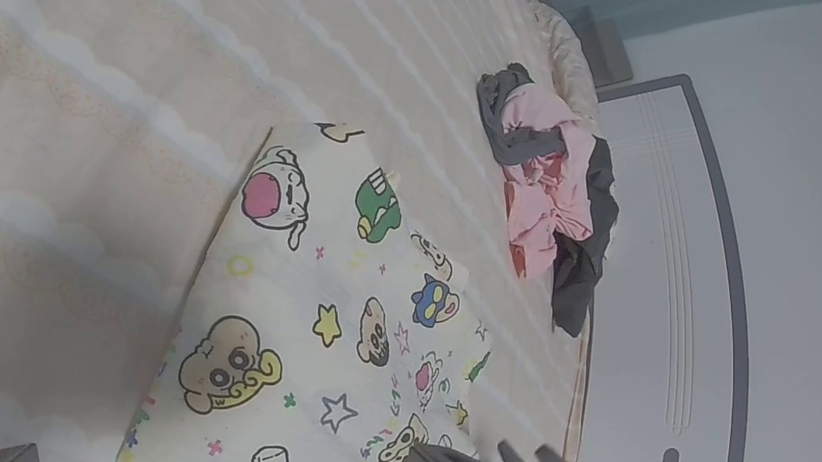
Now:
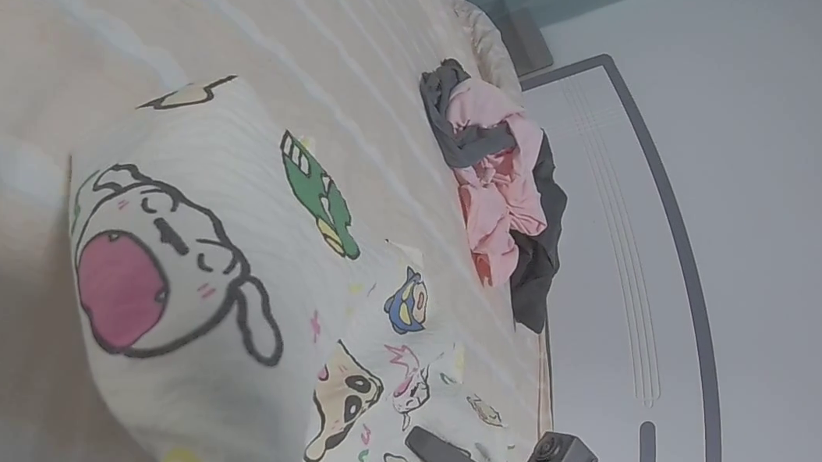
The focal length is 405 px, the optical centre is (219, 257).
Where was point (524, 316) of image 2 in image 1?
[563, 319]
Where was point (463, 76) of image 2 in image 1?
[524, 80]
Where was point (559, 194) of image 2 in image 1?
[612, 205]
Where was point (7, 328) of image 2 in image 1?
[147, 208]
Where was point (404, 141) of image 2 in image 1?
[449, 133]
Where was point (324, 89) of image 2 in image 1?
[377, 83]
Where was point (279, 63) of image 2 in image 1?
[340, 61]
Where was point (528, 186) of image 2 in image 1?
[578, 191]
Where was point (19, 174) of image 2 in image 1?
[161, 121]
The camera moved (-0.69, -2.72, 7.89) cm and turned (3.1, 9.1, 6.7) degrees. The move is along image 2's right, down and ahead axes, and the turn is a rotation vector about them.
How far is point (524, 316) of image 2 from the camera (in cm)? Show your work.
Same point in image 1: (563, 319)
Lens distortion: too large to triangulate
Depth by eye ≈ 64.3 cm
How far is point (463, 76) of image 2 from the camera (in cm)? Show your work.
Same point in image 1: (524, 80)
Lens distortion: too large to triangulate
Depth by eye ≈ 50.1 cm
